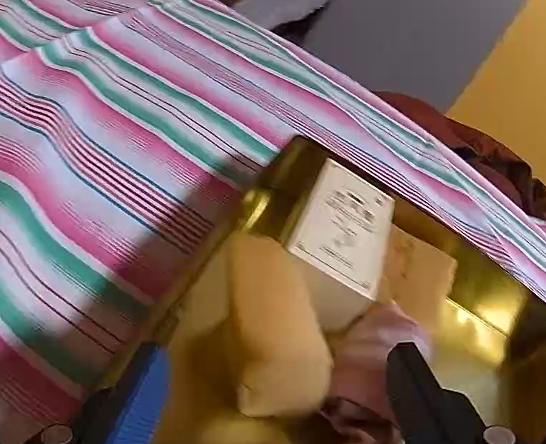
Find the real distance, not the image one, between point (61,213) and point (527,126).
I'd say 100.6 centimeters.

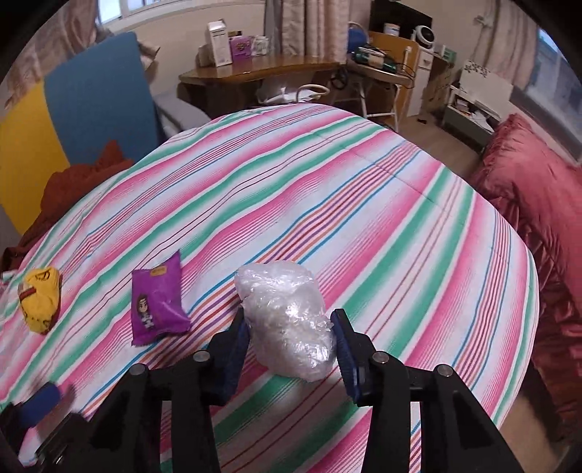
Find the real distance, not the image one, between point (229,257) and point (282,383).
I'd say 10.5 centimeters.

